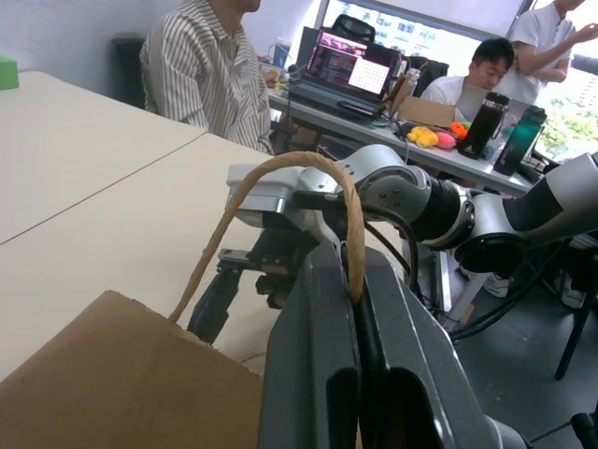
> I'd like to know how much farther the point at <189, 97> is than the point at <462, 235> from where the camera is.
about 649 millimetres
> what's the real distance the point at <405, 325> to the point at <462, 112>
about 1641 millimetres
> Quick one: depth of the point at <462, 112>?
about 1486 millimetres
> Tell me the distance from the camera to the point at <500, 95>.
about 1206 millimetres
